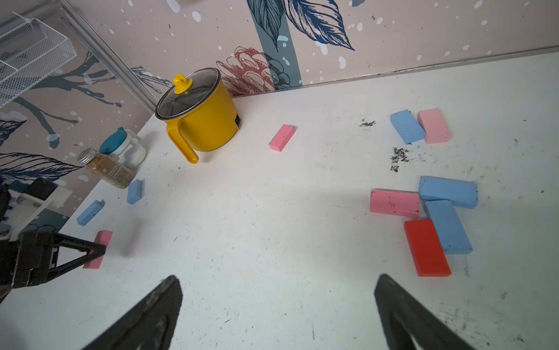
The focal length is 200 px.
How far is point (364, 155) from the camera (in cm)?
35.1
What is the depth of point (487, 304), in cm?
20.5
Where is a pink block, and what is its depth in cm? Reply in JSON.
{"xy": [429, 118], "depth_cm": 32.8}
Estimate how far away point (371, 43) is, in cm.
44.5
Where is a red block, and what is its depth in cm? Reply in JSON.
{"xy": [429, 259], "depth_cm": 23.0}
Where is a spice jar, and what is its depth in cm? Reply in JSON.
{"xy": [113, 171], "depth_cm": 51.8}
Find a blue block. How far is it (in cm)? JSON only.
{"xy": [435, 188], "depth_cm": 26.8}
